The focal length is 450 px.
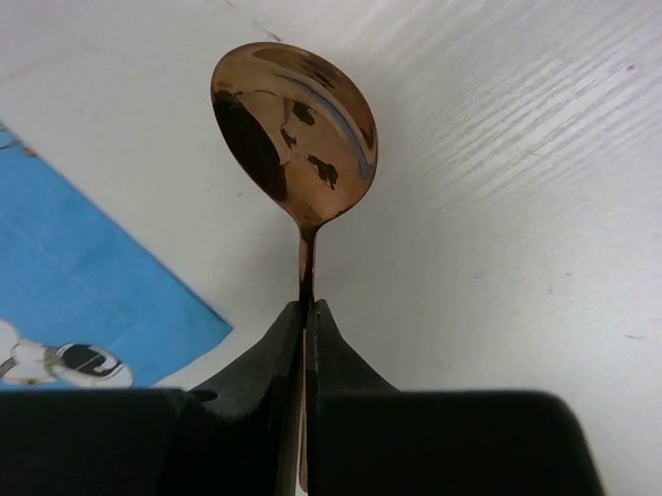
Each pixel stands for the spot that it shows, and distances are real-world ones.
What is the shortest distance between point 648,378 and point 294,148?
0.571 feet

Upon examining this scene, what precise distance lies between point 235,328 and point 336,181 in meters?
0.086

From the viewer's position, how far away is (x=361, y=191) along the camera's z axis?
128 millimetres

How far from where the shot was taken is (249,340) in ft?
0.602

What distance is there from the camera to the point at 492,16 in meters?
0.119

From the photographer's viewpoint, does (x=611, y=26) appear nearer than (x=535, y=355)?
Yes

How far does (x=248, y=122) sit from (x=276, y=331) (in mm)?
55

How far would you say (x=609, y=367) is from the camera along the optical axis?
0.596 feet

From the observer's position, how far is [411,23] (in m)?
0.121

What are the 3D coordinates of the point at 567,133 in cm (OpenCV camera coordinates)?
(7.1, -3.4, 13.4)

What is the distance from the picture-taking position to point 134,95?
0.135 m

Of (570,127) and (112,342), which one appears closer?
(570,127)

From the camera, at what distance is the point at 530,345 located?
0.178m

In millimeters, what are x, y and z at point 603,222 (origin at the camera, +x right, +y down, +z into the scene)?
(91, -8, 149)

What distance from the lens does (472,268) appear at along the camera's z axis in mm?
161

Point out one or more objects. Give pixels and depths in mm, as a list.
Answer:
- copper spoon (295, 126): 117 mm

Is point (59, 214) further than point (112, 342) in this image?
No

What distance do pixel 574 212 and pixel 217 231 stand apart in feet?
0.396
